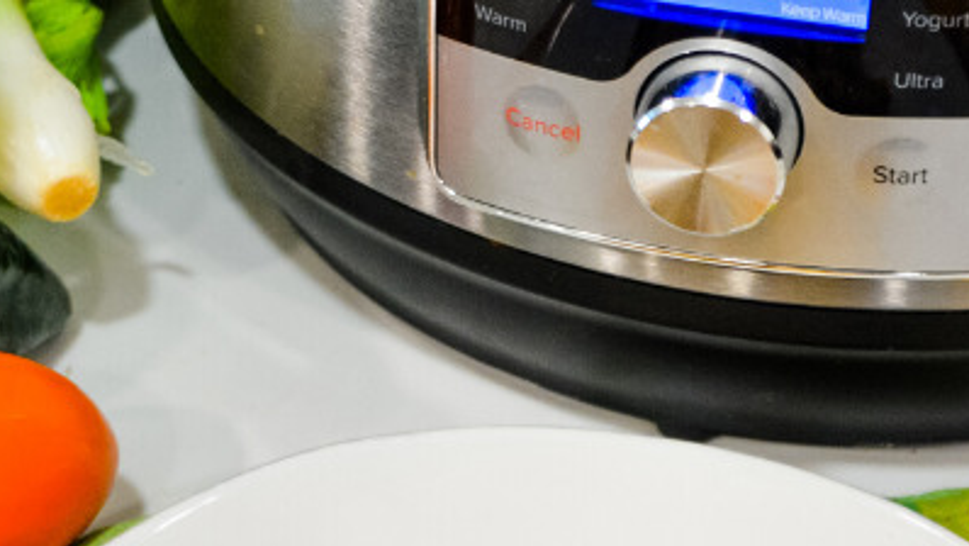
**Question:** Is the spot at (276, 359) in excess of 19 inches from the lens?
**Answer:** yes

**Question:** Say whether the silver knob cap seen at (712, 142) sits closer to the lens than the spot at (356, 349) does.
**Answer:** yes

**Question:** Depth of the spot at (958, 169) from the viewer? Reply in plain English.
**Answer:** It's 26.4 inches away.

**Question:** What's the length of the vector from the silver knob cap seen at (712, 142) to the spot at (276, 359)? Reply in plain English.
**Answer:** roughly 6.6 inches

